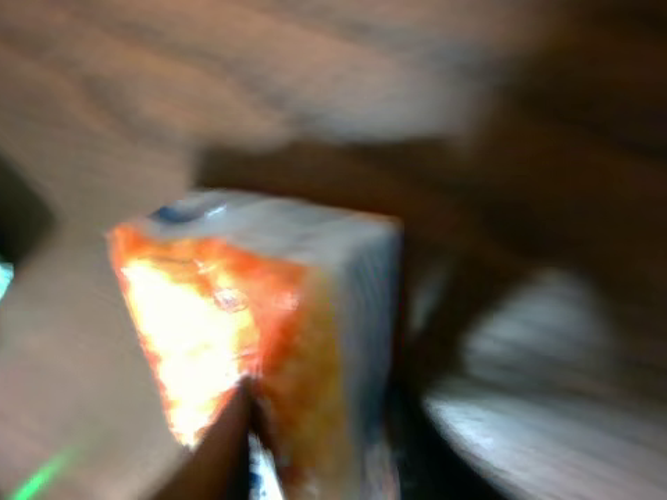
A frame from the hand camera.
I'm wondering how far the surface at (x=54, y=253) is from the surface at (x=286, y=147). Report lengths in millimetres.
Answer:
Roughly 97 mm.
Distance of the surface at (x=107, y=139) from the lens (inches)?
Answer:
Roughly 4.1 in.
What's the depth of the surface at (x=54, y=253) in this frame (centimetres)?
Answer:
Roughly 13.7 cm.
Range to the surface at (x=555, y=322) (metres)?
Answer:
Roughly 0.077 m.
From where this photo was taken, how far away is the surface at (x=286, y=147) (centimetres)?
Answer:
Roughly 8.4 cm.
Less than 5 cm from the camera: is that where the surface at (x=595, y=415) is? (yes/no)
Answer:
No.
